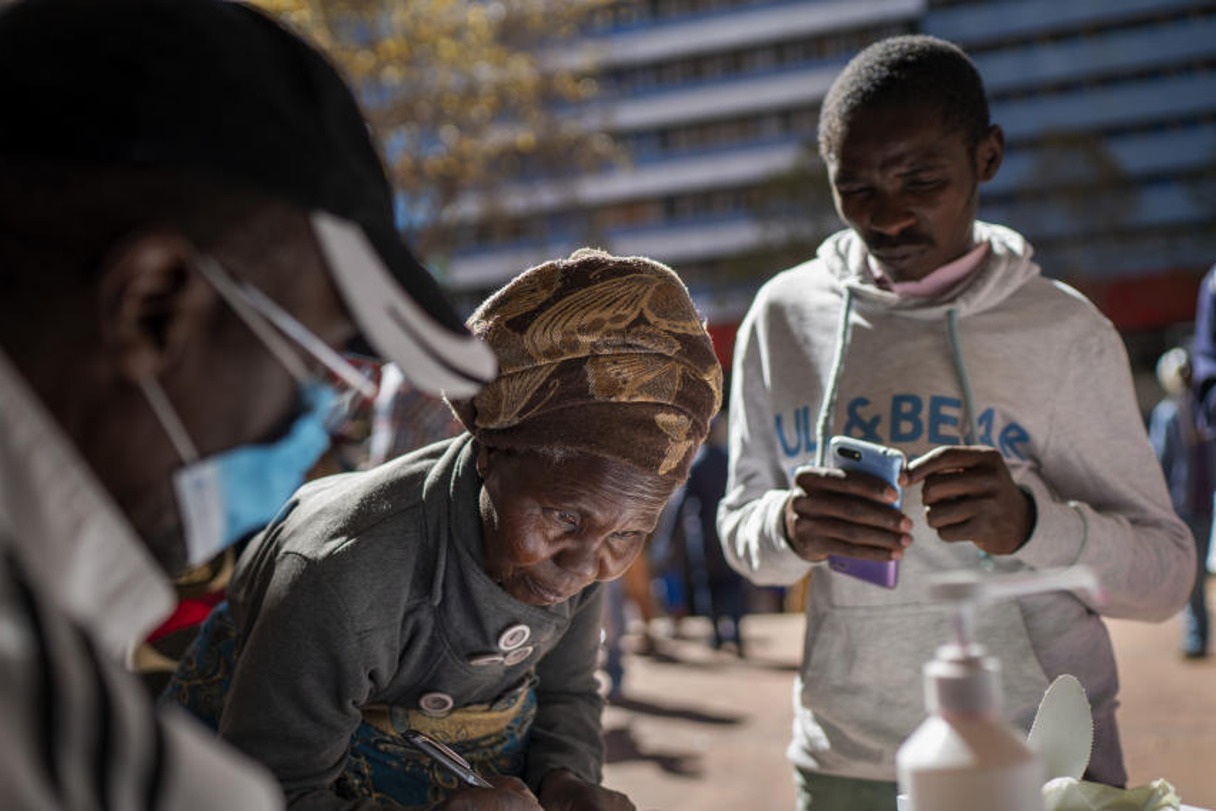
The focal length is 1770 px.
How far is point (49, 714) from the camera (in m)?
0.949
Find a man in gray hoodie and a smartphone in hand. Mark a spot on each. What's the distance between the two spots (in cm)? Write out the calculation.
Man in gray hoodie: pixel (964, 436), depth ≈ 177.9 cm
Smartphone in hand: pixel (877, 469), depth ≈ 162.3 cm
Gap across the image ≈ 12.2 cm
Depth gap = 177.9 − 162.3 = 15.6 cm
Total distance = √(gap across the image² + depth gap²) = √(12.2² + 15.6²) = 19.8 cm
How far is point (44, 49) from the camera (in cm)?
110.1
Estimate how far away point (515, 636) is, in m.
1.597
